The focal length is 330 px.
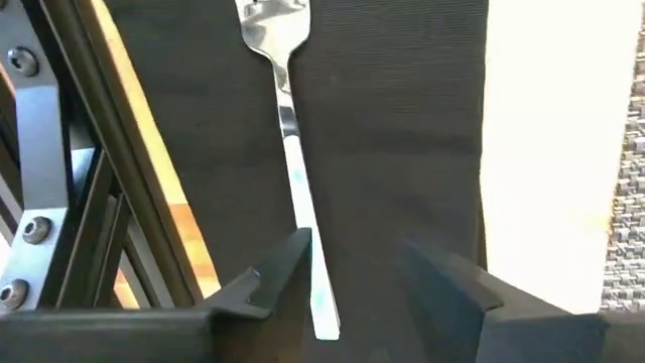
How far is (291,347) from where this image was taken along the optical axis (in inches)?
2.99

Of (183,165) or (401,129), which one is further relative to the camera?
(183,165)

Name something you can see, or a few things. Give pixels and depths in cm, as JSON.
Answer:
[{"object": "glossy metal fork", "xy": [293, 151], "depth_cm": 13.9}, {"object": "napkin", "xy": [392, 131], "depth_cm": 13.1}]

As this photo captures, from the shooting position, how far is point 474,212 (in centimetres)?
14.1

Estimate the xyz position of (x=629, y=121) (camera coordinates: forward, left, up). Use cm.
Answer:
(11.5, -10.8, 2.3)

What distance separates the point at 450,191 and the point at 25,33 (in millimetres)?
166

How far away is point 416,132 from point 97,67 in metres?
0.13

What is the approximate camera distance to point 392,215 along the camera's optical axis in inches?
5.82

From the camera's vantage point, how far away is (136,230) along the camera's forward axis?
0.491 feet

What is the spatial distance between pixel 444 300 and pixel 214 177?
0.12 meters

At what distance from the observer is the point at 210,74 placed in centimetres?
13.1

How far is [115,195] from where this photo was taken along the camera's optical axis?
0.442 feet

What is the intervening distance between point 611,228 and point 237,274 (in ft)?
0.58

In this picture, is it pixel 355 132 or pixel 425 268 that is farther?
pixel 355 132

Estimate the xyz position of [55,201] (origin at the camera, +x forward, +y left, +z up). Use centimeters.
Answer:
(11.0, 9.2, -0.6)

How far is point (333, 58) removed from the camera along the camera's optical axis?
0.403 ft

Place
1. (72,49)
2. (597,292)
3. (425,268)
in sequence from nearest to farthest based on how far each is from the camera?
(425,268) → (72,49) → (597,292)

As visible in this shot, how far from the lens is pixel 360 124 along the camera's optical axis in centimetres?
13.2
